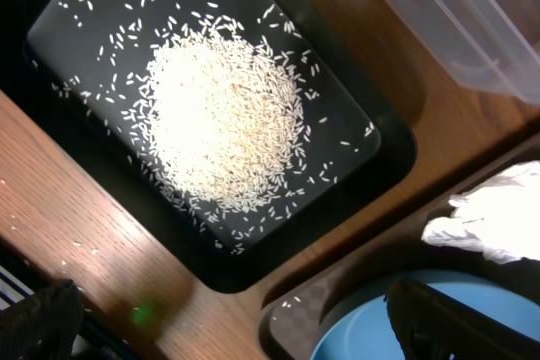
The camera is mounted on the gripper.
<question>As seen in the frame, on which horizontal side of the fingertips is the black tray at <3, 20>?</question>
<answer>left</answer>
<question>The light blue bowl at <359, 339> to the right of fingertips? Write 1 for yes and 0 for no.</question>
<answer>1</answer>
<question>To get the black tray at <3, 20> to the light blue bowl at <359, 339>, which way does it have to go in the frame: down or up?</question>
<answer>down</answer>
